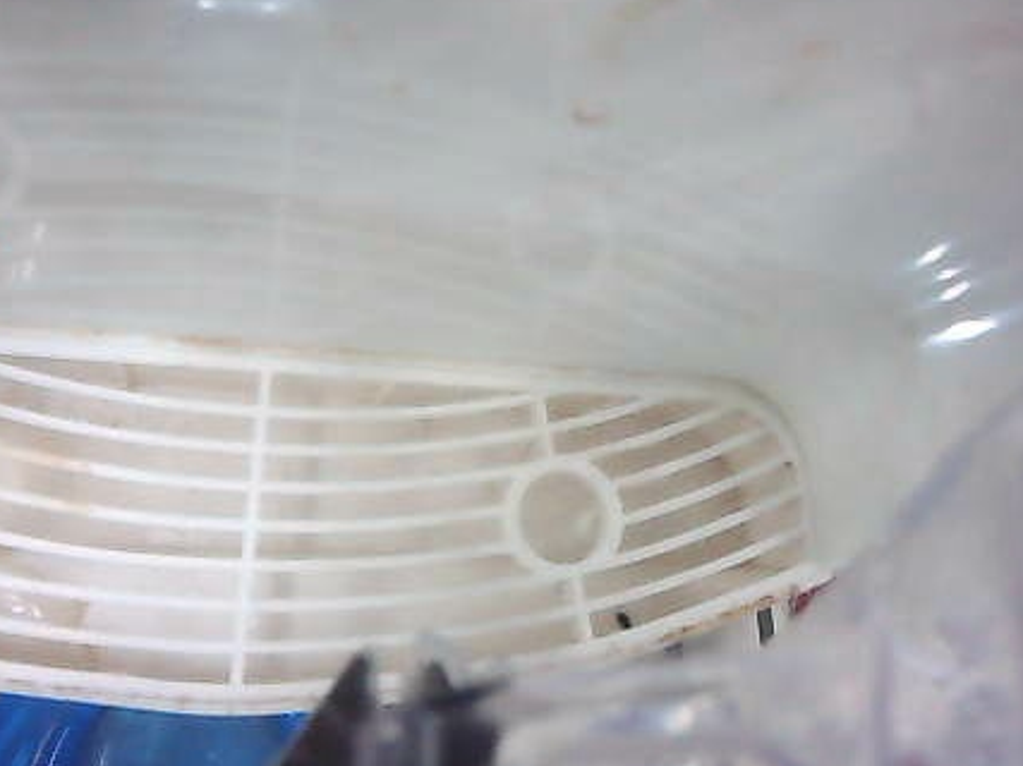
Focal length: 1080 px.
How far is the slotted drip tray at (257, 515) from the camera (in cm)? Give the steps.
Actual size ≈ 6.4 cm
Edge pixels: (237, 709), (261, 353)
Size in the image = √((261 - 237)² + (709 - 353)²) = 357 px
Distance from the camera = focal length · actual size / size in the image = 1080 · 6.4 / 357 = 19.4 cm
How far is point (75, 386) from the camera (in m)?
0.202
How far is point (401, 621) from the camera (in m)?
0.205
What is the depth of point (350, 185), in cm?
13.7
